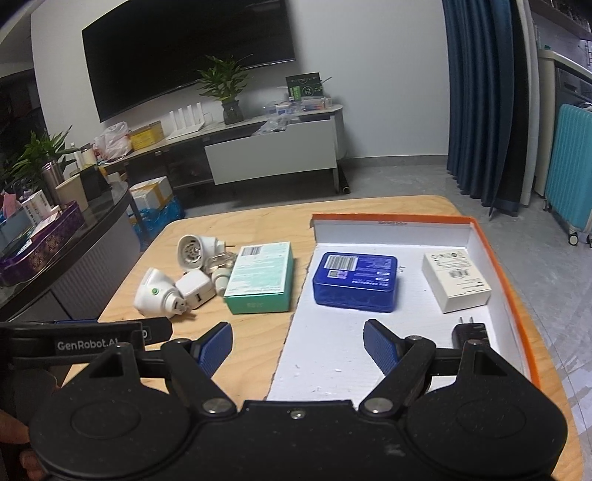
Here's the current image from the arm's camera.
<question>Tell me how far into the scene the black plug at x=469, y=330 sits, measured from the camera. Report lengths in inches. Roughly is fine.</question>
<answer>The camera is 8in from the black plug at x=469, y=330.</answer>
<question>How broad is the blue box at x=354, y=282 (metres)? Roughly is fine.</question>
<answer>My estimate is 0.09m.</answer>
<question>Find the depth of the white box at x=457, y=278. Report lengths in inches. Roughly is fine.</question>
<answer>Around 10in.</answer>
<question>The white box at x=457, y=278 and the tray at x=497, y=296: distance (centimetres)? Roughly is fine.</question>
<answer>Close to 5cm.</answer>
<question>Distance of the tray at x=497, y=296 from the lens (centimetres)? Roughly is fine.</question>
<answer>Roughly 23cm.</answer>
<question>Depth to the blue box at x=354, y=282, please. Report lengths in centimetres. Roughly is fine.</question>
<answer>That's 27cm.</answer>
